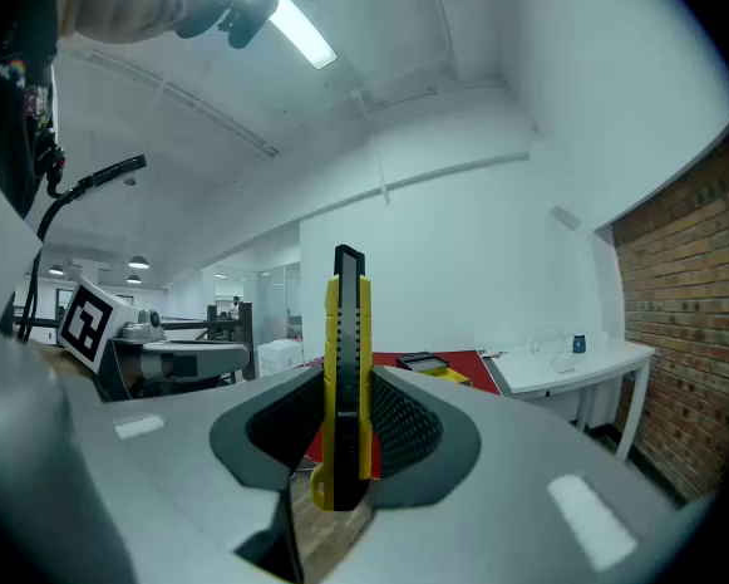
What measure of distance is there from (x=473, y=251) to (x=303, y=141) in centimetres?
254.5

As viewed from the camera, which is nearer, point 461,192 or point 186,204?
point 461,192

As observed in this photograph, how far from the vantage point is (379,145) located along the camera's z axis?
1573 mm

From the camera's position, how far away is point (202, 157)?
215.8 cm

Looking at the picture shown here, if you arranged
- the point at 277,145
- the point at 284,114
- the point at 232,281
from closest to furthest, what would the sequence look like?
the point at 284,114, the point at 277,145, the point at 232,281

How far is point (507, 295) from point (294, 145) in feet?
10.07

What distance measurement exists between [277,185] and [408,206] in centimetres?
186.4

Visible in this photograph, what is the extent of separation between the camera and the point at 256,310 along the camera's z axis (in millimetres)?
4806

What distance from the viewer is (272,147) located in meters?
2.23

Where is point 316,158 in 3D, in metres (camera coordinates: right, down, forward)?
(-0.562, -1.598, 1.933)

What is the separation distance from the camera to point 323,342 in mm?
1792

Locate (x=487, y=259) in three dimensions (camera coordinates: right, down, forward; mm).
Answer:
(874, -221, 1213)

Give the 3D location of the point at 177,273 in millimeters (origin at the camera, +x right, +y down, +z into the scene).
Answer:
(-5466, -472, 4120)

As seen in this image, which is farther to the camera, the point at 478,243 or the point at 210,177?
the point at 210,177

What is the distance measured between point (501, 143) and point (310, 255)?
2.04 m

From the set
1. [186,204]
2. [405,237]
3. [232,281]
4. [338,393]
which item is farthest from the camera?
[232,281]

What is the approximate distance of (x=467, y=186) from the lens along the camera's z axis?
4.191ft

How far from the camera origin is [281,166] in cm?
222.3

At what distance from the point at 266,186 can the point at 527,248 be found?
3.12m

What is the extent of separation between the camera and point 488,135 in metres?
1.13

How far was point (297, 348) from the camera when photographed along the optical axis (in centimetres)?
159.5

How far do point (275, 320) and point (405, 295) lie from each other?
401.4cm

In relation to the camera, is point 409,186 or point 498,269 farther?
point 409,186
